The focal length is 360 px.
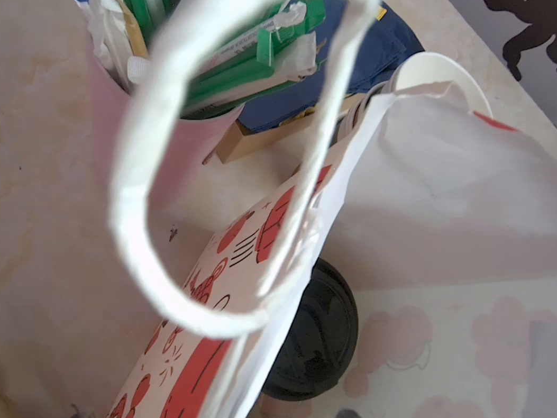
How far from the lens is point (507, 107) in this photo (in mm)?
633

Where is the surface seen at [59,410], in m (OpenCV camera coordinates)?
(-0.177, 0.153, 0.249)

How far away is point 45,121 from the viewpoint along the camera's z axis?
30.4cm

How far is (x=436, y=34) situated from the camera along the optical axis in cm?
60.5

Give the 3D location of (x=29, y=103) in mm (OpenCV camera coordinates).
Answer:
(-235, -94, 302)

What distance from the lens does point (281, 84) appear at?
19.2cm

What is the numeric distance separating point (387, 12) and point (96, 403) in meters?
0.477

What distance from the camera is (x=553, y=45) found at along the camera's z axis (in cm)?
67.9

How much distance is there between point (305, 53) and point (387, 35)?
0.287 meters

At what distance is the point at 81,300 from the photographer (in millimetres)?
279

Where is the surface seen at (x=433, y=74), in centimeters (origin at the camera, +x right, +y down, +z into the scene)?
(11.0, -9.2, 29.9)

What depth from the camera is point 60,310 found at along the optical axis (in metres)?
0.269

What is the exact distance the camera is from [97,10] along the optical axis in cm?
14.3

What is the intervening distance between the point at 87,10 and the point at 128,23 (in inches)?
0.71

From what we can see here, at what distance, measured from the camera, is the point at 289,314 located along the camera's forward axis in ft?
0.336

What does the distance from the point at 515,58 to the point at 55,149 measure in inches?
29.67
